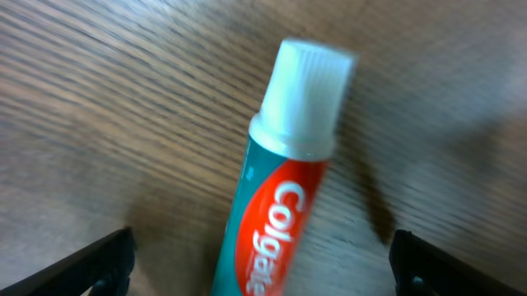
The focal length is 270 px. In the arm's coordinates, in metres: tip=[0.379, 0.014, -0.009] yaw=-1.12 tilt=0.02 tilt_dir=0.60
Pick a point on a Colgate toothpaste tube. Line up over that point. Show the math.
Colgate toothpaste tube: at (291, 127)
Spot straight below the gripper: (261, 243)
Offset right in the picture ≈ 0.008 m
Offset up in the picture ≈ 0.051 m
Picture right, in the arm's axes = (cos(yaw), sin(yaw)) = (cos(-1.12), sin(-1.12)) = (0.436, -0.900)
Picture up, in the arm's axes = (-sin(yaw), cos(yaw)) = (0.900, 0.436)
Move = offset right * picture right + offset up * picture up = 0.008 * (0.436, -0.900) + 0.051 * (0.900, 0.436) = (0.049, 0.015) m
Target = tip + move = (0.379, 0.014) + (0.049, 0.015) = (0.428, 0.029) m
Length of the move = sqrt(0.049^2 + 0.015^2) = 0.051 m
Lined up already (within 0.02 m)? 0.051 >= 0.02, so no
